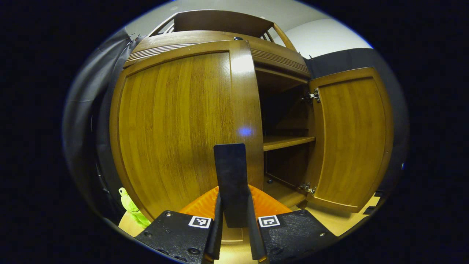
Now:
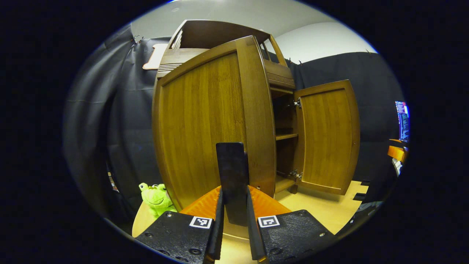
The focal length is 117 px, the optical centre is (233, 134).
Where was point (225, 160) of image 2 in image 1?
moved
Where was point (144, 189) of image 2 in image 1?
[123, 194]
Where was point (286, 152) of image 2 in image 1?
[298, 161]
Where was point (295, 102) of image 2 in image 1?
[311, 95]
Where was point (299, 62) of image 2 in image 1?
[309, 57]
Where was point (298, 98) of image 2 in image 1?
[316, 89]
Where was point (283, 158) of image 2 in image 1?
[294, 167]
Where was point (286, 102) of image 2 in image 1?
[299, 94]
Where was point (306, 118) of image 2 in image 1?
[326, 115]
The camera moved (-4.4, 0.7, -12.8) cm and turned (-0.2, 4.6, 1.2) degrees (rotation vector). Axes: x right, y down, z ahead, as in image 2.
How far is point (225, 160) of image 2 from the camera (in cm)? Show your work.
In image 1: it moved, so can't triangulate
Depth by eye ≈ 10.8 cm
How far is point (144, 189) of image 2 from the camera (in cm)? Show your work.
In image 1: (123, 194)
Lens distortion: too large to triangulate
Depth by eye ≈ 29.2 cm
